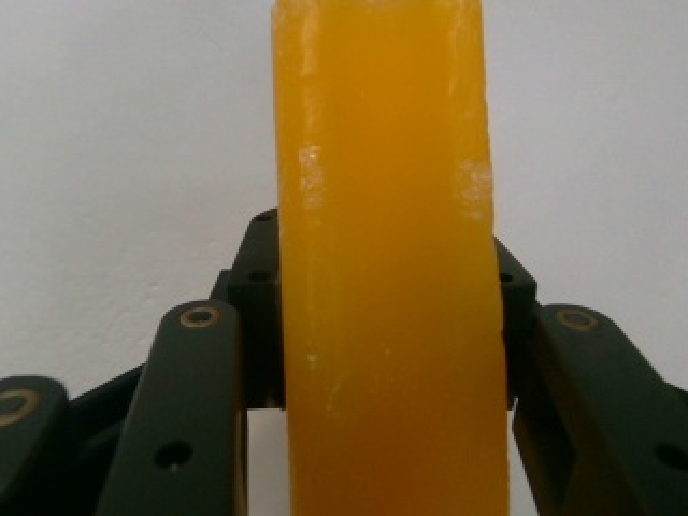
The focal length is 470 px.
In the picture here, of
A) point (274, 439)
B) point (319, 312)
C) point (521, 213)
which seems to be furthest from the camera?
point (521, 213)

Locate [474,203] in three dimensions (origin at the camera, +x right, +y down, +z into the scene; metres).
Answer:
(0.021, -0.009, 0.077)

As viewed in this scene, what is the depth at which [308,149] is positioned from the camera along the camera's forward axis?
0.245 feet

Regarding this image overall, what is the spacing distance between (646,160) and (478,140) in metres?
0.139

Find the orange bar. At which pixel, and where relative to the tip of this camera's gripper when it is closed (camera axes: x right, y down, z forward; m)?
[388, 267], offset (0.005, 0.006, -0.033)

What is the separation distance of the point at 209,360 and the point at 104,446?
1.9 centimetres

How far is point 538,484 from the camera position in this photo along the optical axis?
2.94 inches

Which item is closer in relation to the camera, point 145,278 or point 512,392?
point 512,392

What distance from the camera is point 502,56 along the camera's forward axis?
0.592 ft

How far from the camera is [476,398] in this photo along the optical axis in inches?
2.95

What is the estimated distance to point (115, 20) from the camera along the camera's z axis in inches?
6.61

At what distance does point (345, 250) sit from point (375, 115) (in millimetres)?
22

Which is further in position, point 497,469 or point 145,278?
point 145,278

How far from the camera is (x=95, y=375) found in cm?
14.7

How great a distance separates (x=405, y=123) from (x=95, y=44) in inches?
5.74

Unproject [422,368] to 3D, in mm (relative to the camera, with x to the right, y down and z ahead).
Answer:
(12, 18, 74)

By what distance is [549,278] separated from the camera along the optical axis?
0.168 metres

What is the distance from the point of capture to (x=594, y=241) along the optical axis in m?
0.172
